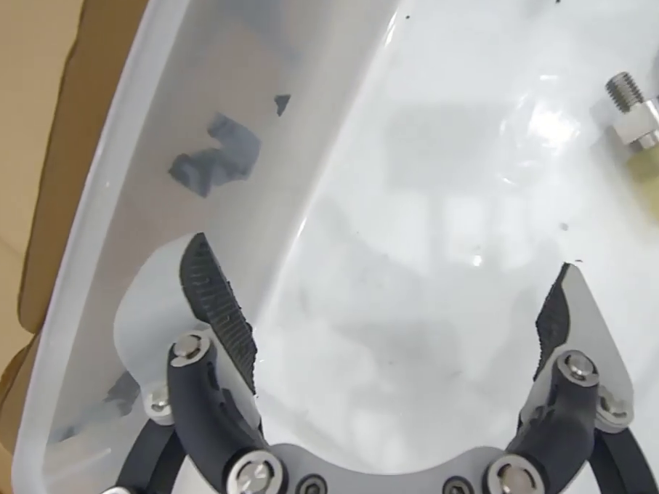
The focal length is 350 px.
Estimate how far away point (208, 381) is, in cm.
7.8
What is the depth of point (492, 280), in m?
0.158
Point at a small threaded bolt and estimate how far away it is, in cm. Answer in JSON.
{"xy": [622, 89], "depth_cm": 13.1}
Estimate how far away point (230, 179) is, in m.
0.144
